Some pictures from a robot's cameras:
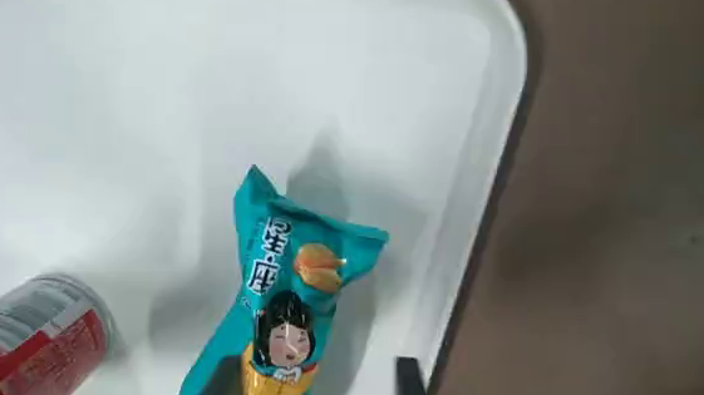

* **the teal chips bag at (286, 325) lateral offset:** 13 mm left
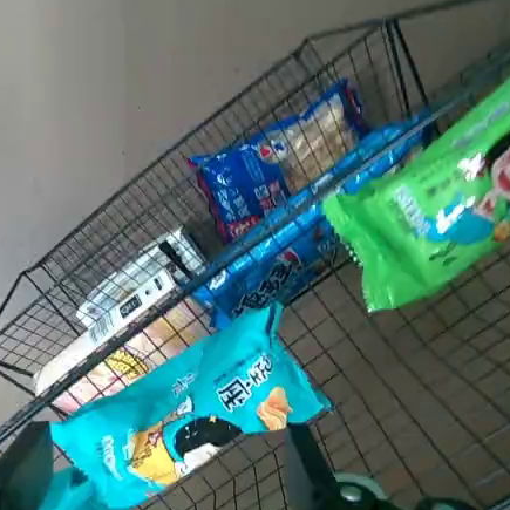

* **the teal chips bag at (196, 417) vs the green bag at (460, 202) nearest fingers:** the teal chips bag
